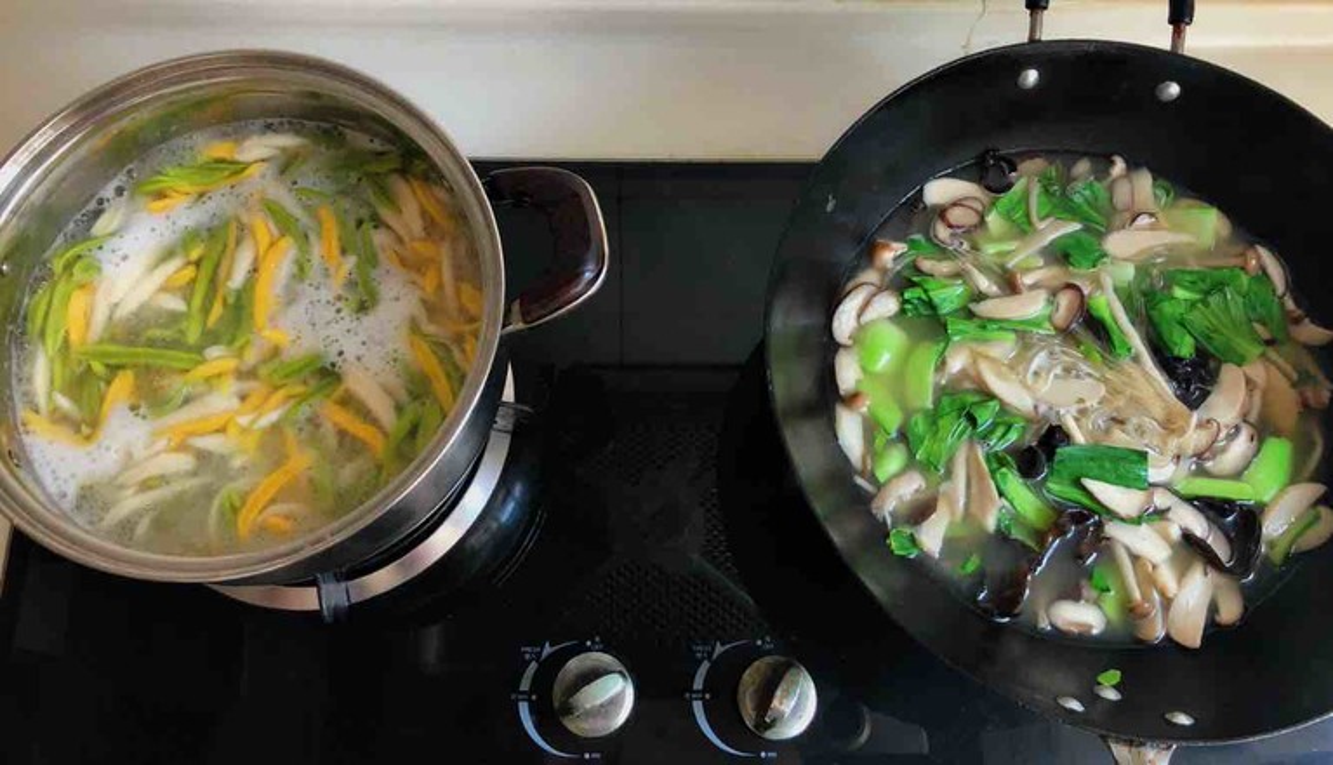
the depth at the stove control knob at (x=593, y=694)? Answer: 93 cm
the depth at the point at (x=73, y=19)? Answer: 108 cm
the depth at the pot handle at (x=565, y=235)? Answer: 89 cm
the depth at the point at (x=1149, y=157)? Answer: 109 cm
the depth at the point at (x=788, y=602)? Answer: 98 cm
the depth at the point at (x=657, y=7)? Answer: 108 cm
